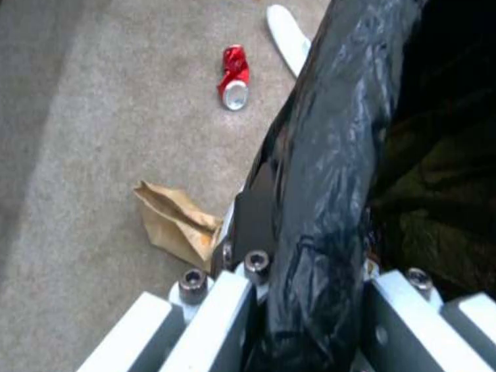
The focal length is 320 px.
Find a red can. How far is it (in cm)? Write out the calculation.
Location: (233, 76)
Edge pixels: (222, 76), (249, 79)
Apparent size = sqrt((249 - 222)^2 + (79 - 76)^2) = 27 px
True size ≈ 6.0 cm
Distance from the camera = focal length * true size / apparent size = 320 * 6.0 / 27 = 71.1 cm
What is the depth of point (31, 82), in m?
0.643
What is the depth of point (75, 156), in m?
0.587
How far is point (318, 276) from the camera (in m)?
0.076
